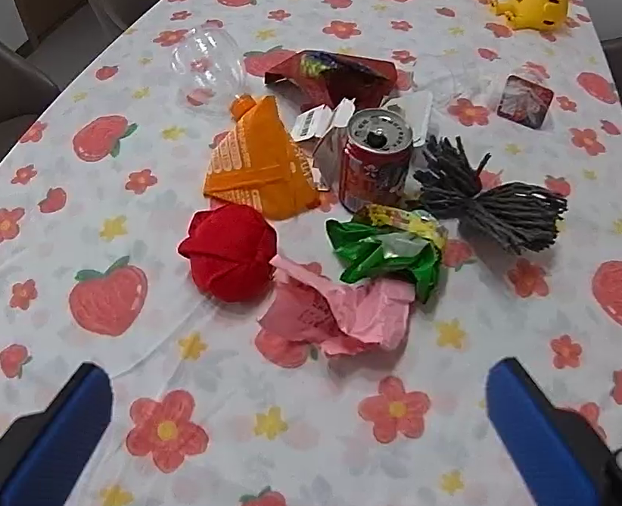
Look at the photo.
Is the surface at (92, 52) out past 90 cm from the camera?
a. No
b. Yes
b. Yes
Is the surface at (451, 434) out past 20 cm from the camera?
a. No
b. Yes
b. Yes
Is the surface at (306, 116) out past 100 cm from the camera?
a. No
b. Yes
a. No
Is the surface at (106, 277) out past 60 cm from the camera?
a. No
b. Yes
a. No
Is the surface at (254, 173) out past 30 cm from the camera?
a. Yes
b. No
a. Yes
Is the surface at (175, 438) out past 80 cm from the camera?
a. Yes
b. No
b. No
